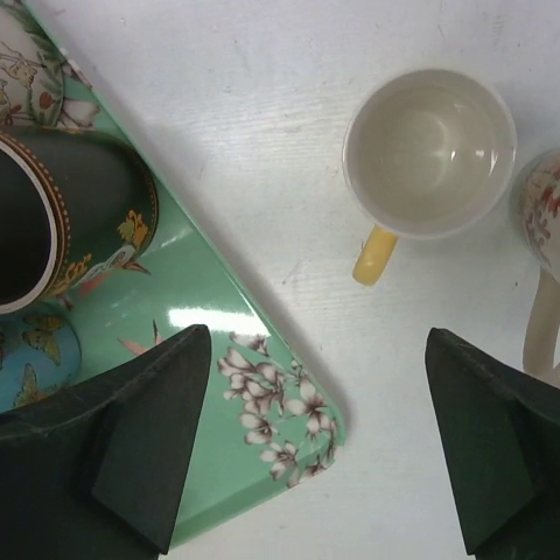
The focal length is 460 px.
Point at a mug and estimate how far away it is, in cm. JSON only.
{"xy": [428, 154], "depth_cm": 30.9}
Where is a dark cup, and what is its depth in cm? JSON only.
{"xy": [57, 204], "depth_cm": 24.1}
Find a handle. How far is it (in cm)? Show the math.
Pixel: (377, 251)
Endpoints: (361, 282), (387, 231)
Size in the image = √((387 − 361)² + (282 − 231)²) = 57 px
Actual size ≈ 3.1 cm
Distance from the camera = focal length × actual size ÷ size in the image = 460 × 3.1 ÷ 57 = 25.0 cm
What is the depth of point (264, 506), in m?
0.41
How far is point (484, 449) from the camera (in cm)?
9.6
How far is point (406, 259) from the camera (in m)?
0.33
